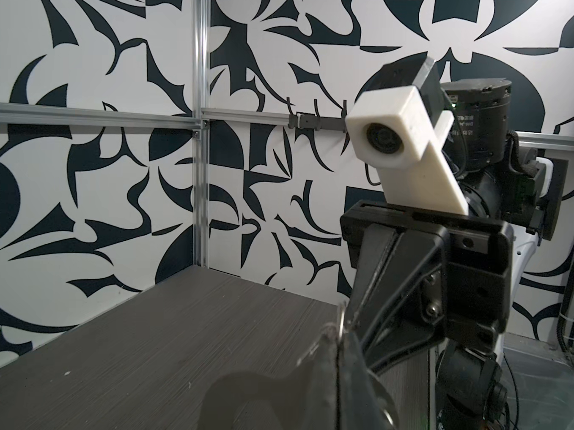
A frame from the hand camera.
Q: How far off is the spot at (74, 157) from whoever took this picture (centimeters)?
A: 67 cm.
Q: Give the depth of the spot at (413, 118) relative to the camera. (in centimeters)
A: 11 cm.
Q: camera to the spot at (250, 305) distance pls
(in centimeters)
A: 76 cm.
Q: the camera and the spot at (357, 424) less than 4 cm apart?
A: No.
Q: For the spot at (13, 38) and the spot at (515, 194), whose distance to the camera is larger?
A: The spot at (13, 38).
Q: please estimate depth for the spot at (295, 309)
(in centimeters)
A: 74 cm.
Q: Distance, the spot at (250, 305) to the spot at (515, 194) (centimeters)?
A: 66 cm.
